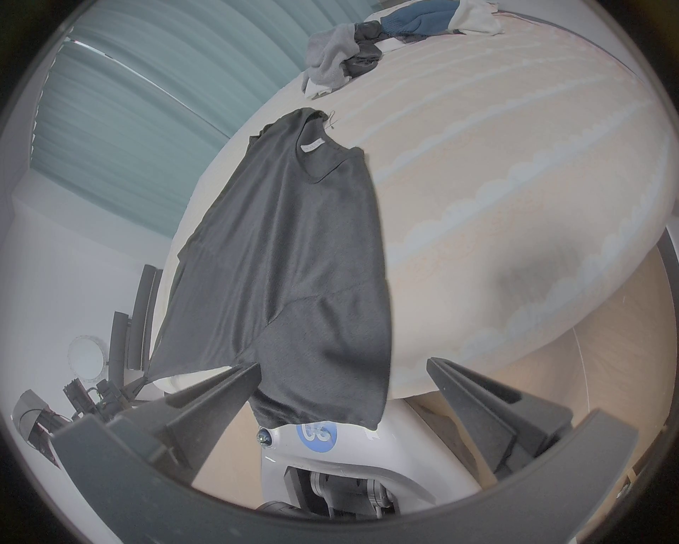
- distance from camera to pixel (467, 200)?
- 10.2 cm.
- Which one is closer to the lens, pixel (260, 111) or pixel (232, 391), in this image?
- Pixel (232, 391).
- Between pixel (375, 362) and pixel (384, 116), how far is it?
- 25.4 cm.
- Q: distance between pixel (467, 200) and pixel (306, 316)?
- 14.1 cm.
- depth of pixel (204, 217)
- 41.5 cm.
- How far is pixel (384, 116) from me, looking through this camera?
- 17.5 cm.
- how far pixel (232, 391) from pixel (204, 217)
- 51.4 cm.
